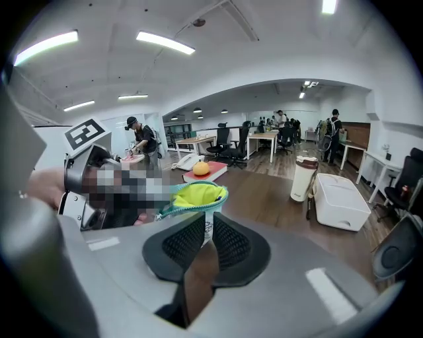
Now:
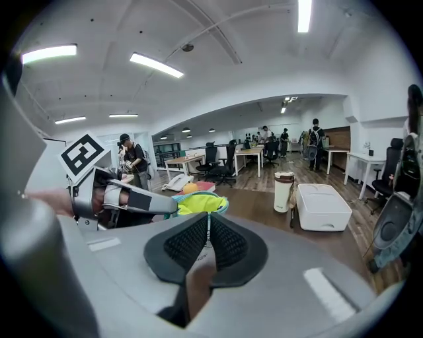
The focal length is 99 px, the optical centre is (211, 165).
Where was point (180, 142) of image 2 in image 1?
[191, 123]
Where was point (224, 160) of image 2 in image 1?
[236, 142]
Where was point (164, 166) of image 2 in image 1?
[174, 147]
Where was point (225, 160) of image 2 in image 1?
[237, 142]
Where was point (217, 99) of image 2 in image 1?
[231, 77]
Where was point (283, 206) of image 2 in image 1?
[301, 194]
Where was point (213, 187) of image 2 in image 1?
[225, 168]
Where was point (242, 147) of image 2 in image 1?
[256, 130]
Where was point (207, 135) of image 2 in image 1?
[219, 116]
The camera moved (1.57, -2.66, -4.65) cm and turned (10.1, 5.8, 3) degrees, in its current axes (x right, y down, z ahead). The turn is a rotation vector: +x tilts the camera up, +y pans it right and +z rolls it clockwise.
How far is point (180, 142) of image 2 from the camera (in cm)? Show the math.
Same point in image 1: (191, 123)
Lens distortion: small
Corrected for the turn = (191, 123) rotated by (-10.1, -5.8, -3) degrees = (180, 143)
Parallax in y = 143 - 142 = 1 px, too small to triangulate
Estimated depth: about 547.4 cm
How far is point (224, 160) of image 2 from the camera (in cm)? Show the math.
Same point in image 1: (236, 142)
Lens distortion: small
Corrected for the turn = (236, 142) rotated by (-10.1, -5.8, -3) degrees = (224, 159)
Parallax in y = 159 - 160 = -1 px, too small to triangulate
Estimated depth: about 269.7 cm
